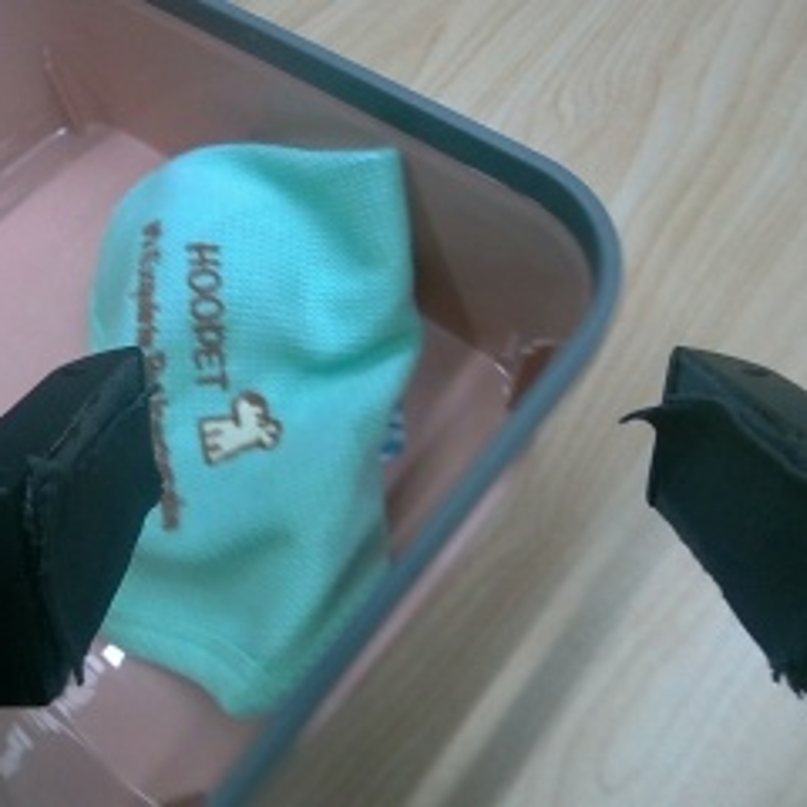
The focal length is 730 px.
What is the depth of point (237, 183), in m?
0.226
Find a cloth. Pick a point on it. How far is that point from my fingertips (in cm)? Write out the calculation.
Where the fingertips would meet: pixel (418, 416), depth ≈ 11.2 cm
Cloth: pixel (257, 253), depth ≈ 21.9 cm
Ahead = object depth − fingertip depth = 21.9 − 11.2 = 10.7 cm
Right of the fingertips ≈ -3.9 cm
Down from the fingertips ≈ -4.7 cm
Straight-line distance = √(ahead² + right² + down²) = √(10.7² + (-3.9)² + (-4.7)²) = 12.3 cm
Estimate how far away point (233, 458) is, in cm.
20.8
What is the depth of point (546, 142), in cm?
29.7
